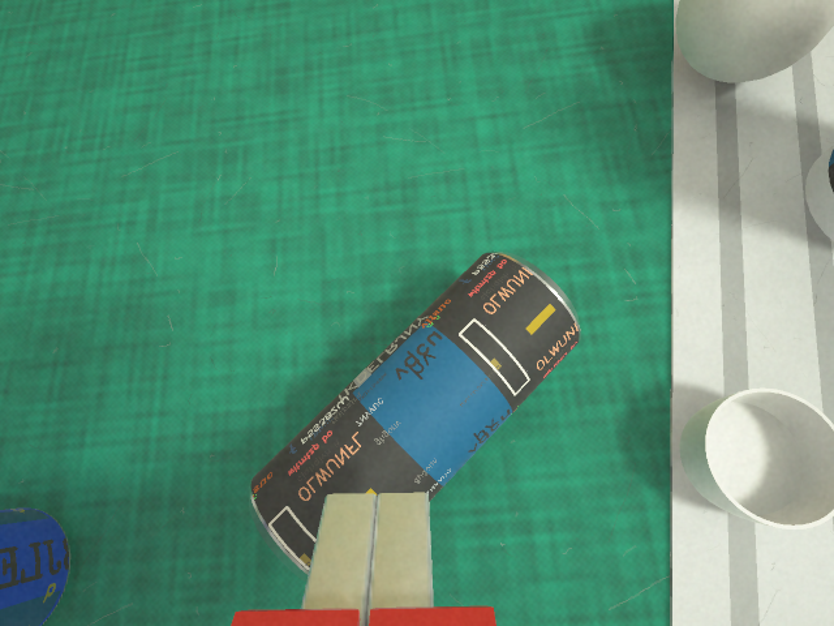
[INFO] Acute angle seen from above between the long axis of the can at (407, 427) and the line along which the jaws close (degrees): 44
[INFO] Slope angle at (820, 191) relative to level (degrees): 90
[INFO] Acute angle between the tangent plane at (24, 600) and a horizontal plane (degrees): 90
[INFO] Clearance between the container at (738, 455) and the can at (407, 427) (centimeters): 5.3
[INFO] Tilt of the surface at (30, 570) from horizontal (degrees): 90
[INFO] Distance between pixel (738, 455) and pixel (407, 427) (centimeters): 13.6
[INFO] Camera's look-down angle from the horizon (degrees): 71
